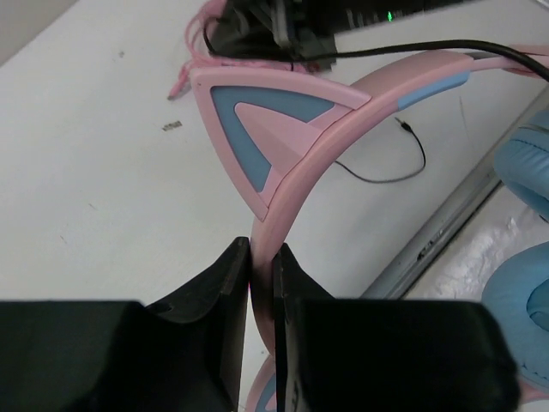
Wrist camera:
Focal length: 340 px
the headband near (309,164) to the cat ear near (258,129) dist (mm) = 19
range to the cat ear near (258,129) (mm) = 103
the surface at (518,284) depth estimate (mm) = 171
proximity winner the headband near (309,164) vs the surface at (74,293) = headband near (309,164)
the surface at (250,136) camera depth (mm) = 104
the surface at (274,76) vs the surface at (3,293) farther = surface at (3,293)
